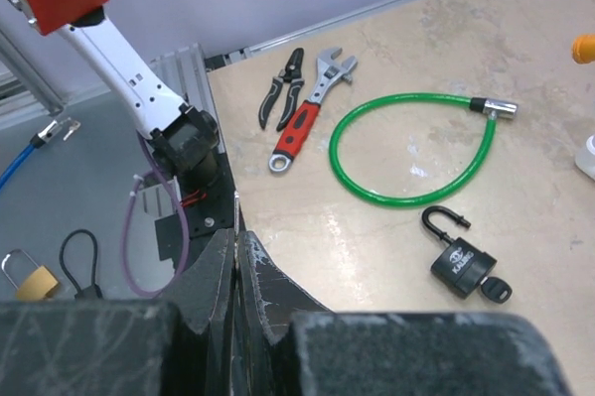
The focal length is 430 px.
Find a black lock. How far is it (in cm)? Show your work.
Location: (462, 268)
Endpoints: (436, 275), (475, 248)
Apparent span = √((475 − 436)² + (275 − 248)²) = 47 px
Actual span ≈ 5.3 cm
Distance from the camera = focal length × actual span ÷ apparent span = 430 × 5.3 ÷ 47 = 48.5 cm
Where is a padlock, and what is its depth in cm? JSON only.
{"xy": [38, 288], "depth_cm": 60.7}
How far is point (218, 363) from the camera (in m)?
0.046
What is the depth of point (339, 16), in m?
0.817
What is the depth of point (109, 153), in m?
0.731
